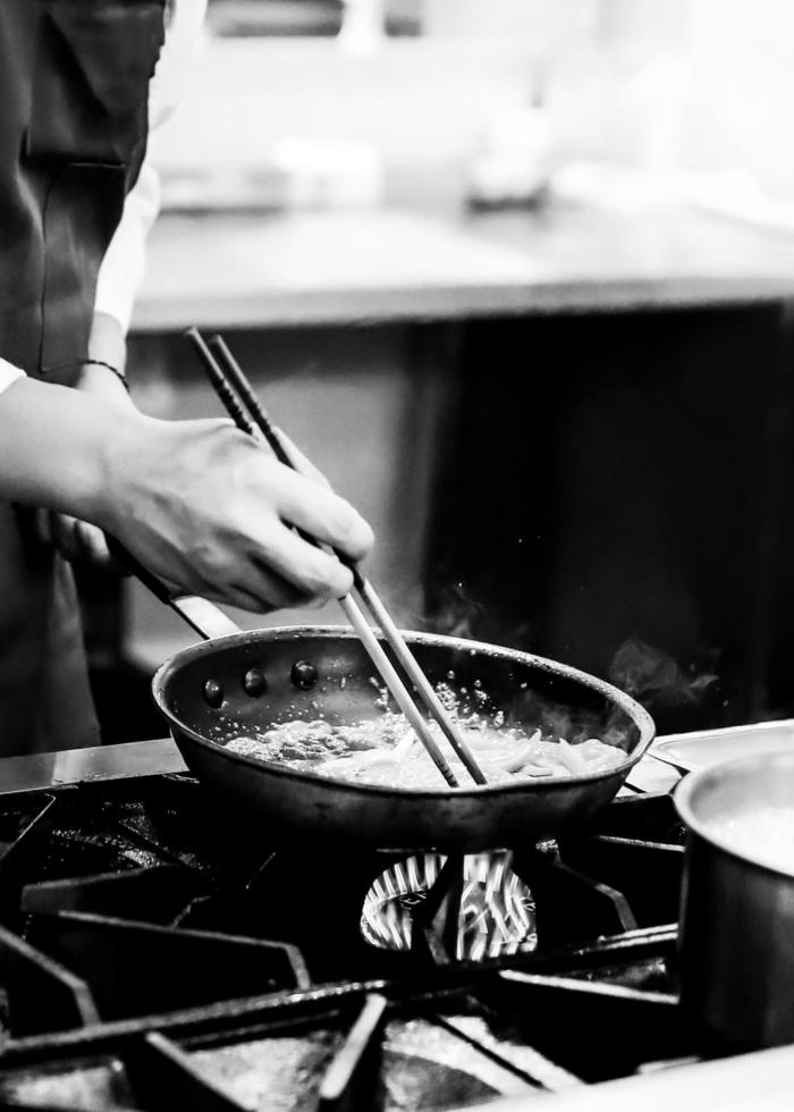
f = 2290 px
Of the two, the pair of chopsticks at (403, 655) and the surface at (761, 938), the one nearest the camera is the surface at (761, 938).
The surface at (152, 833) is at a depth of 1.22 m.
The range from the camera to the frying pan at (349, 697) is 1.35 m.
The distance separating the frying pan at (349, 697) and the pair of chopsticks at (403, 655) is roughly 0.11 m.
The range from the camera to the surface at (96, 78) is 1.58 m.
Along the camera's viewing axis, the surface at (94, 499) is 1.29 m out.
